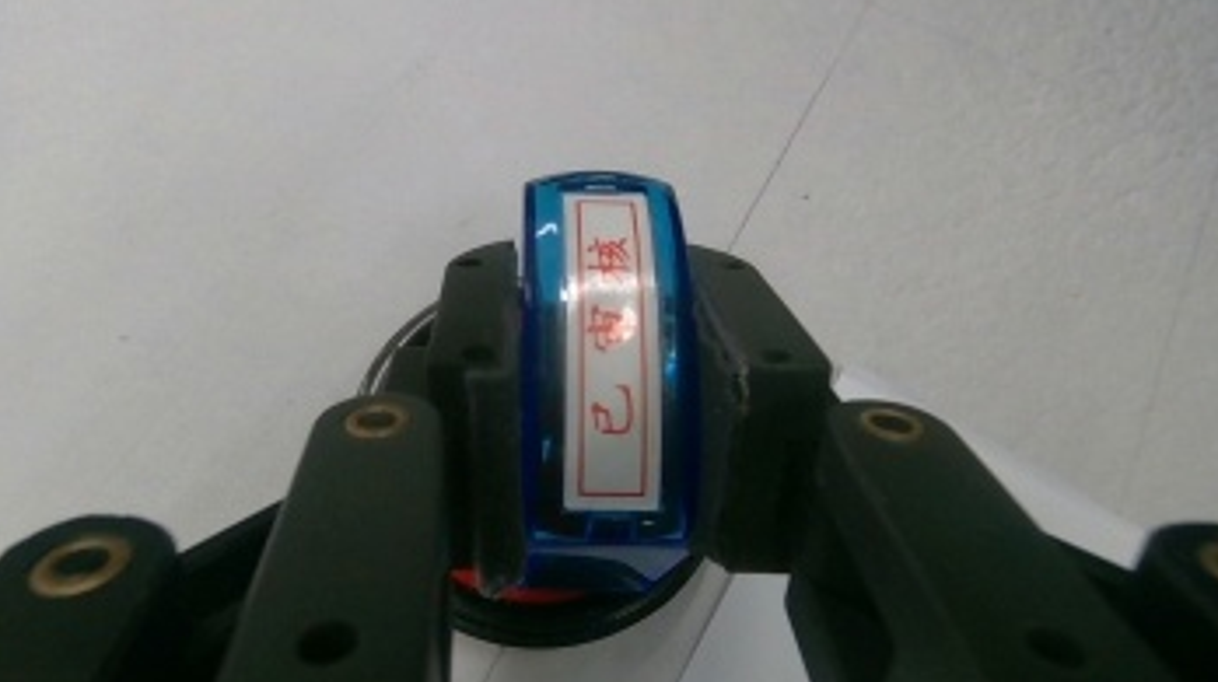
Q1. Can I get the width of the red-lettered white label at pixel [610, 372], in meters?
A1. 0.011 meters

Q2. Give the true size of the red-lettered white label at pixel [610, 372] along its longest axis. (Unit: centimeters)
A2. 4.2 centimeters

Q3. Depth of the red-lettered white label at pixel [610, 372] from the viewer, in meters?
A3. 0.096 meters

